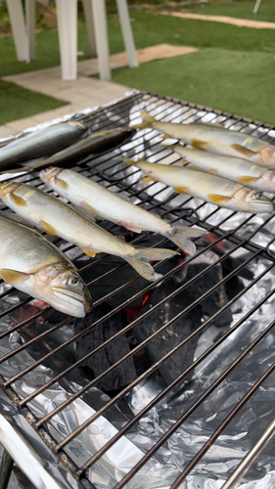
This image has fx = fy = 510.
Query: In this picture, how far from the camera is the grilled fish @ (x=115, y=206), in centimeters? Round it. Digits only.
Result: 49
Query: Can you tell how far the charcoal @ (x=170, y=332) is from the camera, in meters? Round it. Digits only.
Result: 0.49
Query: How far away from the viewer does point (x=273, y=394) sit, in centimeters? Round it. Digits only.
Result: 44
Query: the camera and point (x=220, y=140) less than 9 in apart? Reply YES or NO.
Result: NO
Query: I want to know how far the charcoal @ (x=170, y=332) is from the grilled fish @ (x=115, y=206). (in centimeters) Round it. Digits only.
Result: 13
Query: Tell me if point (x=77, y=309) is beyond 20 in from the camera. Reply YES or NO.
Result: NO
